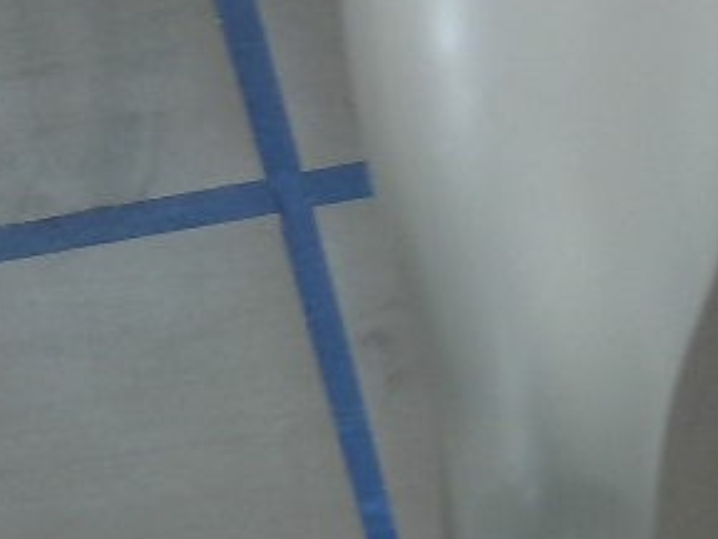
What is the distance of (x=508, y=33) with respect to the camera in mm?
105

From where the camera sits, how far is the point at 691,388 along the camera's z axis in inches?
12.09

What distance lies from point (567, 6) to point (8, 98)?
0.713ft

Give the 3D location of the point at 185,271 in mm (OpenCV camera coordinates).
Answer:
(-46, 1, 310)

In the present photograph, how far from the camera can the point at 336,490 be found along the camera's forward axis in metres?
0.34

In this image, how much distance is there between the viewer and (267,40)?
0.913 ft

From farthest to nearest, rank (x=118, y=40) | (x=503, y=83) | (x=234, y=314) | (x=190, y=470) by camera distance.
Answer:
(x=190, y=470), (x=234, y=314), (x=118, y=40), (x=503, y=83)

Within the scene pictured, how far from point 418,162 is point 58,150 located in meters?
0.20

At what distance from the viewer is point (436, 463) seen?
329 millimetres

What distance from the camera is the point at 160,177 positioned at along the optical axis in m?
0.30

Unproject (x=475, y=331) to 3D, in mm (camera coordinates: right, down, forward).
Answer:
(12, 6, 113)

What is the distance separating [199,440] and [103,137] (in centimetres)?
9.3

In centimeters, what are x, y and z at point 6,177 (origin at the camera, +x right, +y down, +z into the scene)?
(-9.0, -2.3, 30.4)

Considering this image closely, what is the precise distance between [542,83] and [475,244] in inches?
0.65

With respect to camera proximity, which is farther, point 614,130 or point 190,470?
point 190,470

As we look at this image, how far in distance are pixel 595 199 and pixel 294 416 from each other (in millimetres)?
228

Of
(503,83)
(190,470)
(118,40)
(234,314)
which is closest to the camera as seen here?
(503,83)

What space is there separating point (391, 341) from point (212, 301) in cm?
4.9

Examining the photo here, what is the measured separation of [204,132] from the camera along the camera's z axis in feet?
0.95

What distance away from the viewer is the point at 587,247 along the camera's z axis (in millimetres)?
109

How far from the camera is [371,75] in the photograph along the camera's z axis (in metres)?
0.11

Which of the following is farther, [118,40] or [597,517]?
[118,40]

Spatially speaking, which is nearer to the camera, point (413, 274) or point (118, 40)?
point (413, 274)
